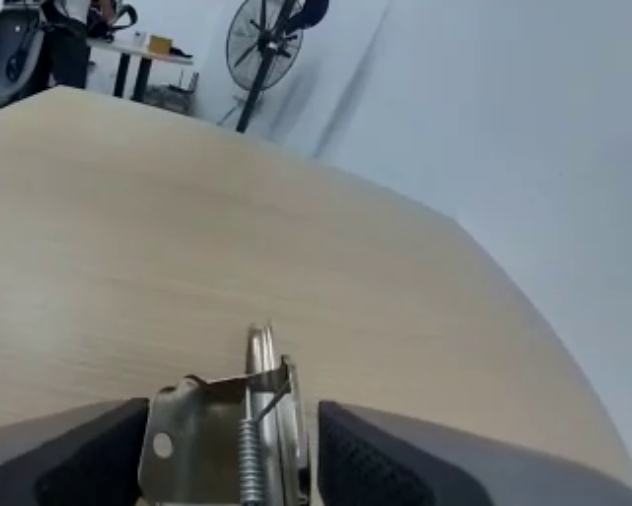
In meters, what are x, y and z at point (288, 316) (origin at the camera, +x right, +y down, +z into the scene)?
(-0.019, 0.046, 0.216)

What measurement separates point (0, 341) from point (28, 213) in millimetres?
115

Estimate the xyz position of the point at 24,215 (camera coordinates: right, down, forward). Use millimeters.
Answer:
(-205, -29, 147)

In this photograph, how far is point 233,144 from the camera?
47.7 cm

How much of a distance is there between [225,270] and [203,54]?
10.336ft

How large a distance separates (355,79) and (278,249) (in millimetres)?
1580

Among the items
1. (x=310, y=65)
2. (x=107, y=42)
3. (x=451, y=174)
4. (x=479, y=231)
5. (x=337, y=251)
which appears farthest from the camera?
(x=310, y=65)

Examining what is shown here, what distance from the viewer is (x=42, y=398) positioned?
0.085 m

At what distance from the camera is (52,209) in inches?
6.54

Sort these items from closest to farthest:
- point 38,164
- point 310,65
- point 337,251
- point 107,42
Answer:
point 38,164 < point 337,251 < point 107,42 < point 310,65

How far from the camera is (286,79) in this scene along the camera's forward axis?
8.264 ft

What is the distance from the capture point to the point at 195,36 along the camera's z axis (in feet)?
7.701

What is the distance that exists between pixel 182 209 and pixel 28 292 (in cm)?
15.7

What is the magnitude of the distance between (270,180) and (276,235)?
14.9 centimetres

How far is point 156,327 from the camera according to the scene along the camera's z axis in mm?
149

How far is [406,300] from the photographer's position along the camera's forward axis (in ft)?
1.090

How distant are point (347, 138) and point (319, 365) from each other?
1.476 metres

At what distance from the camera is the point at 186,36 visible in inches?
91.26

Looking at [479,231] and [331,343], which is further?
[479,231]

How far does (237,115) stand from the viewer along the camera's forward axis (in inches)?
115.14

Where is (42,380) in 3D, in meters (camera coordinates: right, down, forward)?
(-0.119, 0.060, 0.090)

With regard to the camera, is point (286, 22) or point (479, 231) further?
point (286, 22)

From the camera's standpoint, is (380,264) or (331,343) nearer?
(331,343)
